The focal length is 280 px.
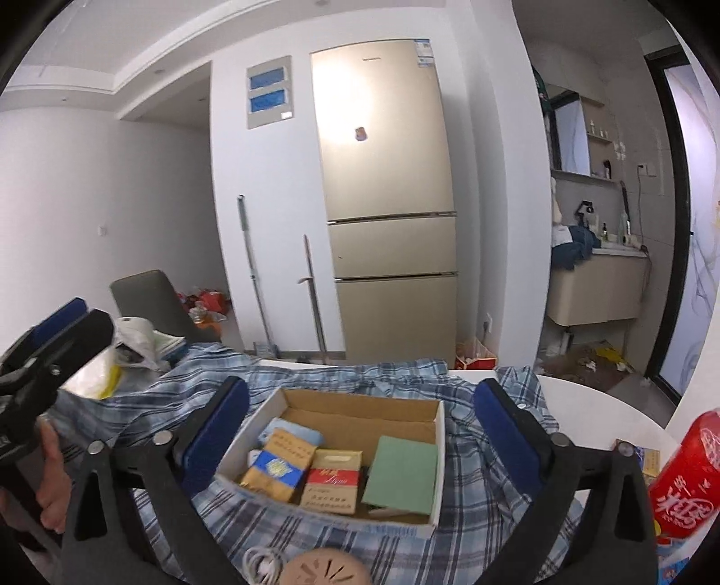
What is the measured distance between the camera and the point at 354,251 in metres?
1.138

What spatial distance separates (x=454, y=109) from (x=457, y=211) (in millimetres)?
646

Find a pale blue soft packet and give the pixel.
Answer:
[293,430]

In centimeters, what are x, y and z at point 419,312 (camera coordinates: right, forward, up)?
(26.2, 118.1, -5.5)

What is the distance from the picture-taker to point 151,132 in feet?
6.548

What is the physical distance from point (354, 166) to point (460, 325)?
121.6 cm

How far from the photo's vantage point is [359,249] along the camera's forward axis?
1131mm

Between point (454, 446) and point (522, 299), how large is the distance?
1.107 m

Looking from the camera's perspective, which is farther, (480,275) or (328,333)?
(328,333)

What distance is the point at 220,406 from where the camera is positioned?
84 millimetres

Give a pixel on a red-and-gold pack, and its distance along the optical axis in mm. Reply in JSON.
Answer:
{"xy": [333, 479], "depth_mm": 250}

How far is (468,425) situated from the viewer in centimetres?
31.1

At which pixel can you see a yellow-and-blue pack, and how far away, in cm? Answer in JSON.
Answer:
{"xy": [277, 464], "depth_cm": 25.5}

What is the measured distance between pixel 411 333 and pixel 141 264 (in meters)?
2.762

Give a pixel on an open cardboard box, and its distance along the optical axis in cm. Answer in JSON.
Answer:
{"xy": [439, 423], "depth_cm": 31.0}

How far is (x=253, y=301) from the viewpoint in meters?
1.863

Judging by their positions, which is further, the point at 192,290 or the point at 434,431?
the point at 192,290

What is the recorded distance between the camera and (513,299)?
1.177 meters

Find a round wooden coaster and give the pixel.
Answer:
(324, 569)

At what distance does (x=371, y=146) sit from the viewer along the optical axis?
974 millimetres

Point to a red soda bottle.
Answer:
[684, 477]

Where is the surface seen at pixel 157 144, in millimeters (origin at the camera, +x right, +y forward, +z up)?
(-2281, 2130, 1768)

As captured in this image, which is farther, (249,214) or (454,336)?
(249,214)
